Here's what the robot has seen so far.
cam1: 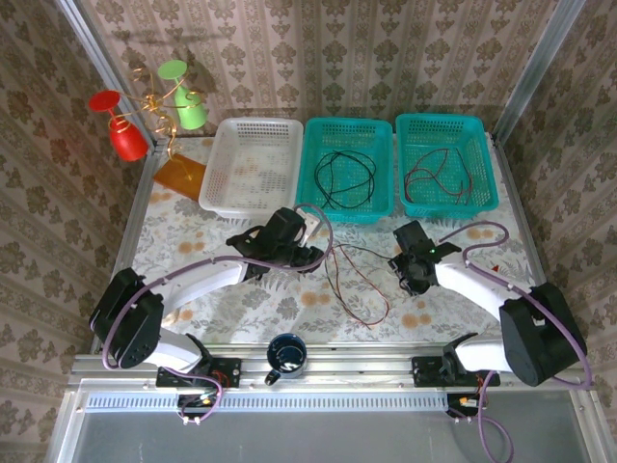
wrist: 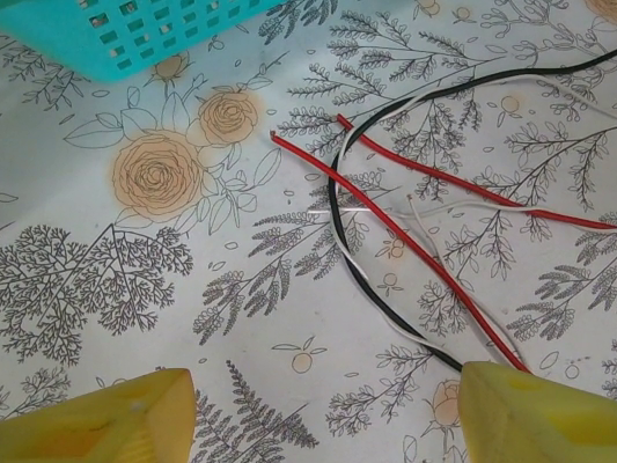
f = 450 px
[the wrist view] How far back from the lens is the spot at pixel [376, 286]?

Somewhere near 19.8 centimetres.

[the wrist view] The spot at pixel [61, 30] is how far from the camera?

Its depth is about 14.0 centimetres.

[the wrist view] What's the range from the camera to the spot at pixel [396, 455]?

Estimated at 18.5 centimetres.

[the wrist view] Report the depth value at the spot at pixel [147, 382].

The spot at pixel [147, 382] sits about 8.6 centimetres away.

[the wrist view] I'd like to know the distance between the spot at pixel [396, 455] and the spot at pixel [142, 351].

I'd say 11.3 centimetres.

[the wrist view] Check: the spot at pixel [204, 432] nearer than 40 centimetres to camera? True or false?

true

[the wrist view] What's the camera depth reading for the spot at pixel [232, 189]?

20.3 centimetres from the camera.

